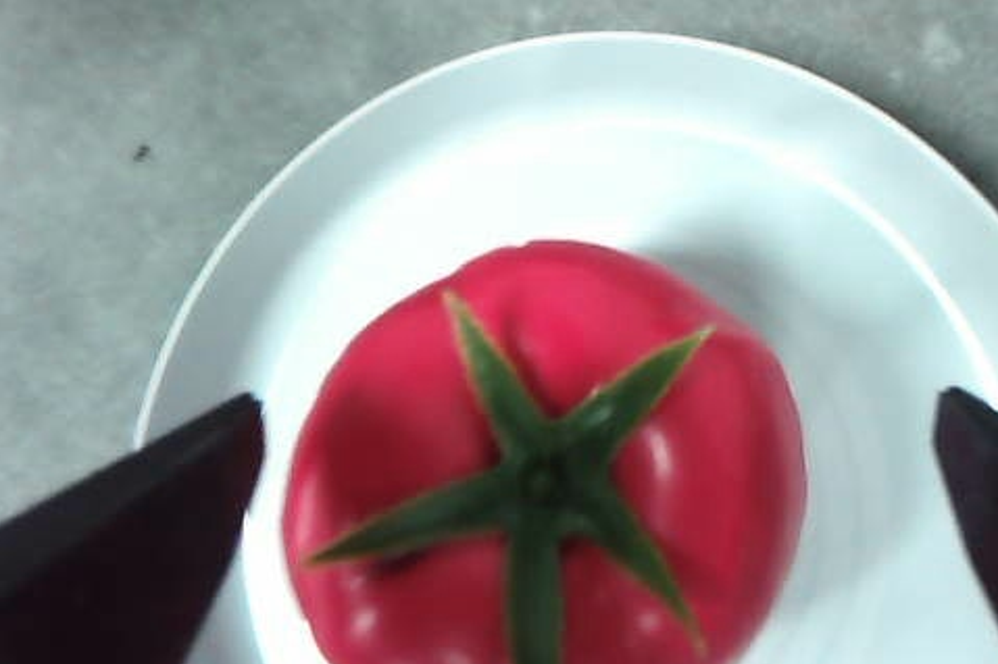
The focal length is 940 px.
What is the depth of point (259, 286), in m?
0.205
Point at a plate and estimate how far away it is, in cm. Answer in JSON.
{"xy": [705, 157], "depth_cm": 19.5}
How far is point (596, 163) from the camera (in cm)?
20.1
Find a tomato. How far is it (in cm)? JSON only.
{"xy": [705, 467], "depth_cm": 12.4}
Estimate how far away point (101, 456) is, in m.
0.217
